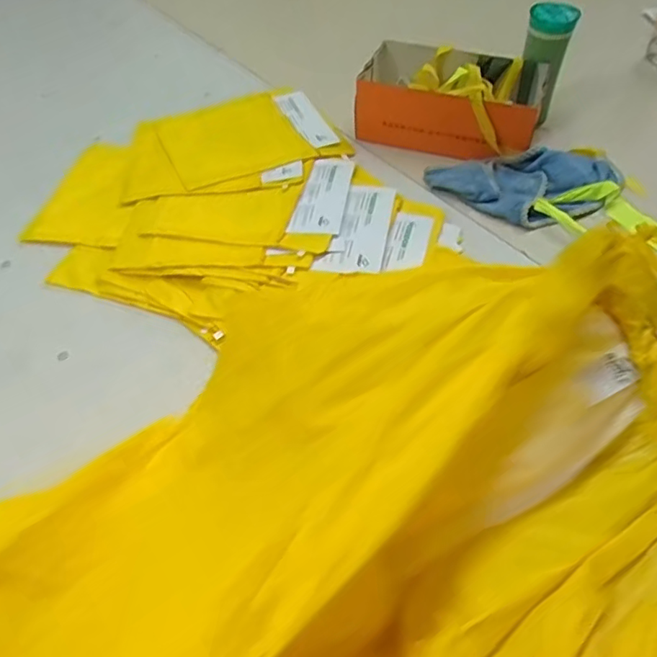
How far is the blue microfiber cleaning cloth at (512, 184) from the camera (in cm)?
87.1
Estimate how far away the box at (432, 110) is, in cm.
95.9
